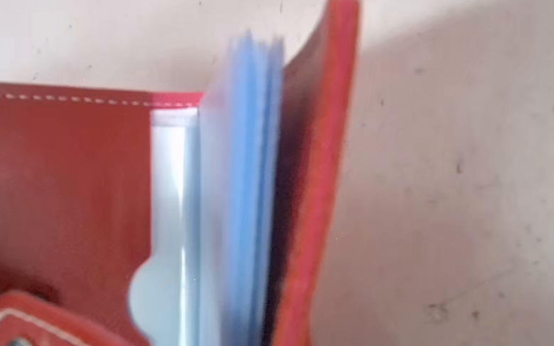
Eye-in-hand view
Question: Is point (96,289) nearer the camera than point (535,331), or is it the reverse?
Answer: point (535,331)

Question: Can you estimate how far point (400,253) is from the holder at (36,195)? Use centimetres. Round it.
Answer: 10 cm

Question: Compute the depth of the holder at (36,195) in camera coordinates. Use centimetres. Round it.
Answer: 13 cm

